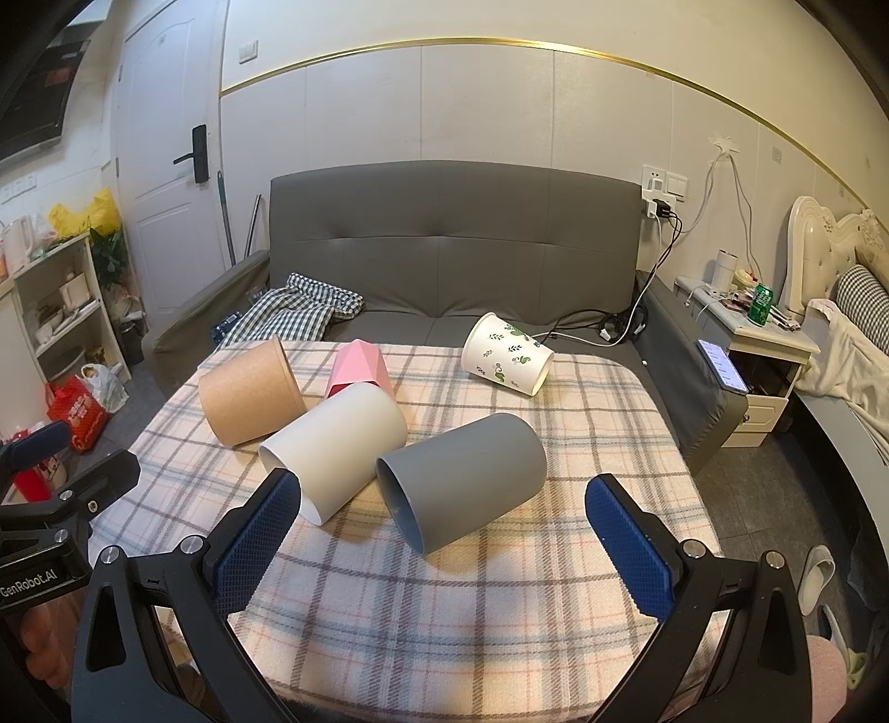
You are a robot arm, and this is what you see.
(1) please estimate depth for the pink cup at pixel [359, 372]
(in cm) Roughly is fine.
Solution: 29 centimeters
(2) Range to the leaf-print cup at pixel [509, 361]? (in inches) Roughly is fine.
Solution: 13 inches
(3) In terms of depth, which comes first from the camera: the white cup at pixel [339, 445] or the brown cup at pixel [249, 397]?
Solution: the white cup
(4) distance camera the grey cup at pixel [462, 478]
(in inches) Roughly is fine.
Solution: 8 inches
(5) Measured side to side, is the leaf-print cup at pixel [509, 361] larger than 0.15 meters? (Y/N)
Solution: N
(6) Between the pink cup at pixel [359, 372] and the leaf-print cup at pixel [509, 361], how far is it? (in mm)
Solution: 147 millimeters
